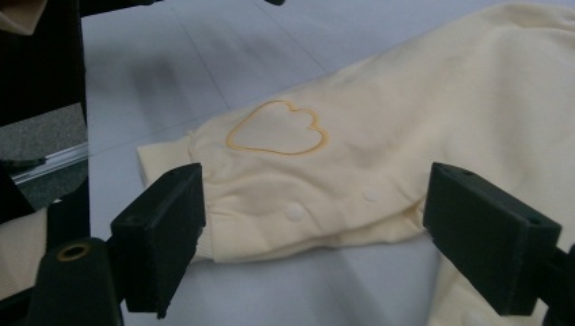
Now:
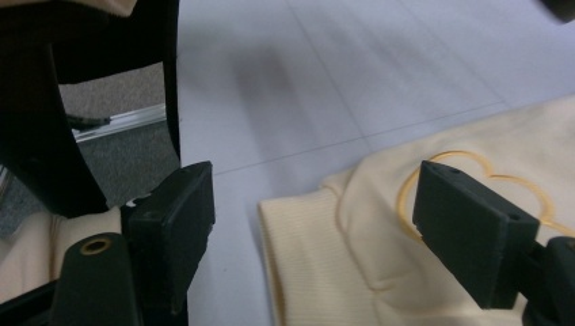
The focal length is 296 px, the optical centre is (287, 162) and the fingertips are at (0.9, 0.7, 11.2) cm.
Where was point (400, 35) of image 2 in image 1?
[265, 38]
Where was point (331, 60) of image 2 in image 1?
[210, 61]
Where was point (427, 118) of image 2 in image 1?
[275, 90]
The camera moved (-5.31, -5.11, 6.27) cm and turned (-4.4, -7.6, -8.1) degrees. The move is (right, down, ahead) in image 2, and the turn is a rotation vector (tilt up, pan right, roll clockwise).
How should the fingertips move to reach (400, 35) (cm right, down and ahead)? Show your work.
In image 1: (265, 38)
Lens distortion: small
Corrected for the turn = (265, 38) rotated by (4.4, 7.6, 8.1) degrees = (324, 11)
Disparity in x = 324 - 400 = -76 px
Pixels from centre = 324 - 287 = 37 px
Depth = (focal length × move right - pixels from centre × move ahead) / disparity = (296 × (-5.31) - 37 × 6.27) / (-76) = (-1571.76 - 231.99) / (-76) = -1803.75 / (-76) = 23.7 cm
Right of the camera ≈ 9.2 cm
Down from the camera ≈ -10.2 cm
Offset = (right, down, depth) - fingertips = (9.2, -10.2, 23.7) - (0.9, 0.7, 11.2) = (8.3, -10.9, 12.5) cm
Is that point where the fingertips would close? no
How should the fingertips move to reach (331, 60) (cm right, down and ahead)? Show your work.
In image 1: (210, 61)
Lens distortion: small
Corrected for the turn = (210, 61) rotated by (4.4, 7.6, 8.1) degrees = (266, 30)
Disparity in x = 266 - 331 = -65 px
Pixels from centre = 266 - 287 = -21 px
Depth = (focal length × move right - pixels from centre × move ahead) / disparity = (296 × (-5.31) - (-21) × 6.27) / (-65) = (-1571.76 - (-131.67)) / (-65) = -1440.09 / (-65) = 22.2 cm
Right of the camera = (x - centre x) × depth / focal length = (331 - 287) × 22.2 / 296 = 3.3 cm
Down from the camera = (y - centre y) × depth / focal length = (60 - 162) × 22.2 / 296 = -7.7 cm
Offset = (right, down, depth) - fingertips = (3.3, -7.7, 22.2) - (0.9, 0.7, 11.2) = (2.4, -8.4, 11.0) cm
Is that point where the fingertips would close? no
